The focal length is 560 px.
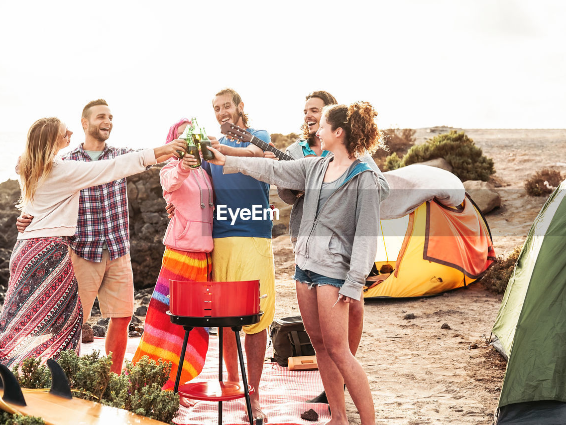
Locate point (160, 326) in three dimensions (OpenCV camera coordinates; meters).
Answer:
(-0.82, 0.76, 3.77)

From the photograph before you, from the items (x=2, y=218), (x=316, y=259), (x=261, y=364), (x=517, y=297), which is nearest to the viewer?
(x=316, y=259)

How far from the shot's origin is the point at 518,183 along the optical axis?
16112mm

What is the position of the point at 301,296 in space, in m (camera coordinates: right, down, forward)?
(0.11, 0.47, 3.11)

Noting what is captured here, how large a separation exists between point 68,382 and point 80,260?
4.09ft

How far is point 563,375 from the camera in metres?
3.50

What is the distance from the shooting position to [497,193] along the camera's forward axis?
13.3 meters

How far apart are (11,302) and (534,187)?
1322 centimetres

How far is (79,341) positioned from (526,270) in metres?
3.37

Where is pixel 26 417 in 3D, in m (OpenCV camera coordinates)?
(-1.00, 0.80, 2.22)

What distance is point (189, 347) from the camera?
3800 mm

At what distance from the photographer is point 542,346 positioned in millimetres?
3568

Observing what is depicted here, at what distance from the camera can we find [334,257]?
9.85 feet

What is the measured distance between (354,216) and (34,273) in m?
1.82

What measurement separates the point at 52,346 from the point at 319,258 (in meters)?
1.59

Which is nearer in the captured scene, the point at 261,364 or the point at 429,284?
the point at 261,364

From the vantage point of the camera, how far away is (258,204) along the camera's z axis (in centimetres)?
364

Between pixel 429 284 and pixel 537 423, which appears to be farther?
pixel 429 284

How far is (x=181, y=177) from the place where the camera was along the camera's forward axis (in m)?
3.51

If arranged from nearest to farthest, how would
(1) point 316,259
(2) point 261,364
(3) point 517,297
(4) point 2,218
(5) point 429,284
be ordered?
(1) point 316,259
(2) point 261,364
(3) point 517,297
(5) point 429,284
(4) point 2,218

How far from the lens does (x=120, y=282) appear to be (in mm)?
3864

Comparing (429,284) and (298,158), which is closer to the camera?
(298,158)

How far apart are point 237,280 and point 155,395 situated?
1124 millimetres
